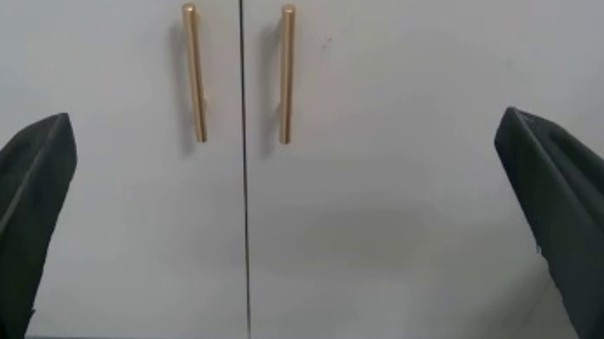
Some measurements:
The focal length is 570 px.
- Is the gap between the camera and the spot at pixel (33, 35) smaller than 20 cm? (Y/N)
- N
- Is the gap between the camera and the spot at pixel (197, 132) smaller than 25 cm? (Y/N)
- N
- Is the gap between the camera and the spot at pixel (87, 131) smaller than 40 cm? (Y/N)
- N
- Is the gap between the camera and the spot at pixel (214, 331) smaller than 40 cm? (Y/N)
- N
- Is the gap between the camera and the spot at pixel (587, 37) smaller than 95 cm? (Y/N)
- Y
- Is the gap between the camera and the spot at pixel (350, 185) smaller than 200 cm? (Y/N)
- Y
